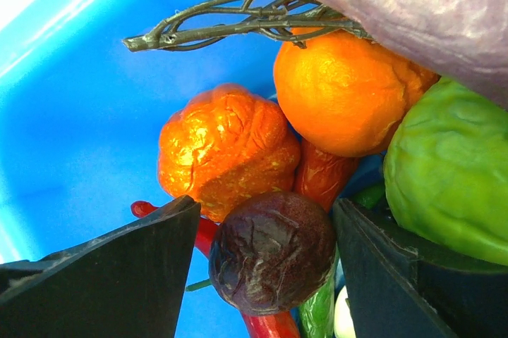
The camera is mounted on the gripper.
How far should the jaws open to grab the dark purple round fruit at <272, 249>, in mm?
Roughly 57 millimetres.
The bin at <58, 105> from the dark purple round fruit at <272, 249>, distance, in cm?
The distance is about 10 centimetres.
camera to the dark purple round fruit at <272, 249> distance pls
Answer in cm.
Looks like 12 centimetres.
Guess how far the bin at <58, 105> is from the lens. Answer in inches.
Approximately 5 inches.
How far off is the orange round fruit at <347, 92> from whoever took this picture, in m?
Around 0.11 metres.
